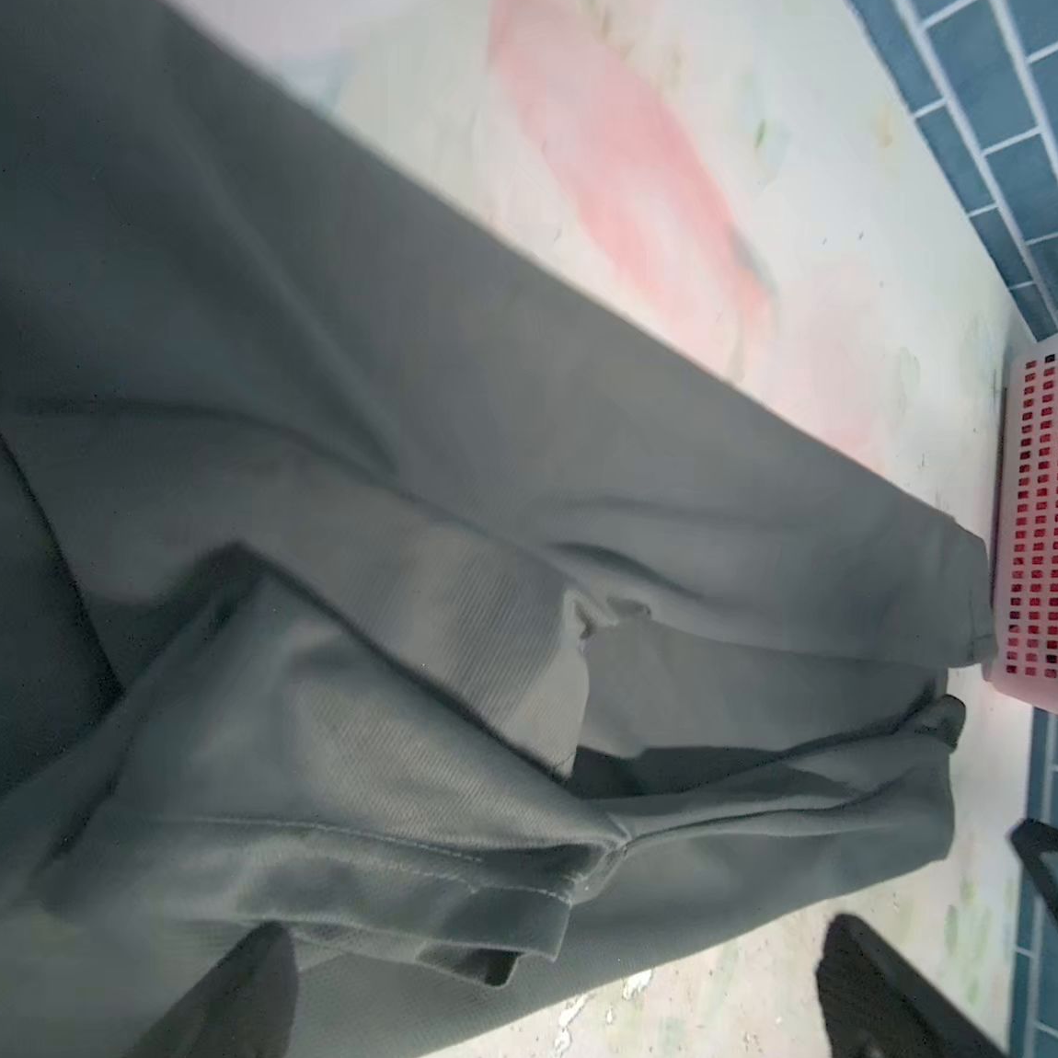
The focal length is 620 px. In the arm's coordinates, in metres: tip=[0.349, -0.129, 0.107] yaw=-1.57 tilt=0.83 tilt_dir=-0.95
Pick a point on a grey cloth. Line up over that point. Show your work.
Grey cloth: at (351, 613)
Going straight down, the gripper lands at: (327, 798)
Offset right in the picture ≈ 0.011 m
Offset up in the picture ≈ 0.042 m
Picture right, in the arm's axes = (cos(yaw), sin(yaw)) = (cos(-1.57), sin(-1.57)) = (0.001, -1.000)
Picture up, in the arm's axes = (-sin(yaw), cos(yaw)) = (1.000, 0.001)
Move = offset right × picture right + offset up × picture up = 0.011 × (0.001, -1.000) + 0.042 × (1.000, 0.001) = (0.042, -0.011) m
Goal = tip + move = (0.349, -0.129) + (0.042, -0.011) = (0.391, -0.140) m
Length of the move = √(0.042² + (-0.011)²) = 0.043 m
Lined up already (within 0.02 m)? 0.043 ≥ 0.02, so no
